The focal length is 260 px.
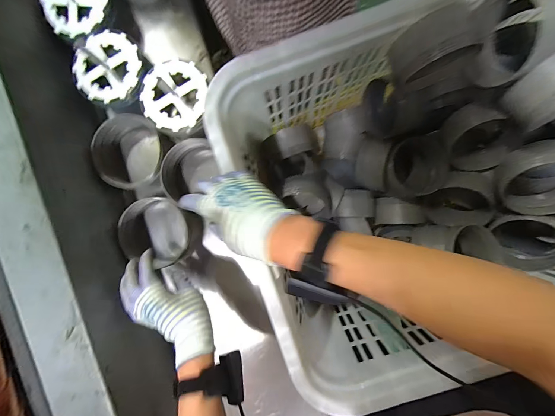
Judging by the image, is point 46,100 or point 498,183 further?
point 498,183

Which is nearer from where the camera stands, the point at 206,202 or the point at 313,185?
the point at 206,202

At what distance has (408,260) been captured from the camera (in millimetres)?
237

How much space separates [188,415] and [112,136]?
484mm

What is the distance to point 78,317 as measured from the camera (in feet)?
1.224

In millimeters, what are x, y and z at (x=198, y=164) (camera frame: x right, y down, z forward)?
(-171, -94, 564)

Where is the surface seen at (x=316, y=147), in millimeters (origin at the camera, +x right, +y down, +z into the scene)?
(111, -174, 746)

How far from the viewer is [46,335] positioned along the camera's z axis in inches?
14.51

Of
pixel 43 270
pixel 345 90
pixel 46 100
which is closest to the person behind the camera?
pixel 43 270

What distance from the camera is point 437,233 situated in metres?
0.608

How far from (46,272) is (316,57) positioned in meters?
0.530

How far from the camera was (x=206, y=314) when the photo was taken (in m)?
0.406

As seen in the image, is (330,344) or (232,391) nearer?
(232,391)

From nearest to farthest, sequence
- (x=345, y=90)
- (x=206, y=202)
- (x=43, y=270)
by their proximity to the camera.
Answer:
(x=206, y=202)
(x=43, y=270)
(x=345, y=90)

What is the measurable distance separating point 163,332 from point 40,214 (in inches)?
9.47

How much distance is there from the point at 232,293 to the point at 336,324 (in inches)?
10.25

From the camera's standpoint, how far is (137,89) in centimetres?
47.7

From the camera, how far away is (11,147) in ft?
1.201

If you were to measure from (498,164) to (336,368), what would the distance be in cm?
52.9

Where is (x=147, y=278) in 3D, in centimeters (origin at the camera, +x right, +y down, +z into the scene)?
(-20.2, 11.0, 40.6)

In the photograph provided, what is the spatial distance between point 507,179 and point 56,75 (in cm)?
89.1

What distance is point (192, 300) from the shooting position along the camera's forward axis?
407 mm

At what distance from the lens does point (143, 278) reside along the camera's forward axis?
40.2 centimetres
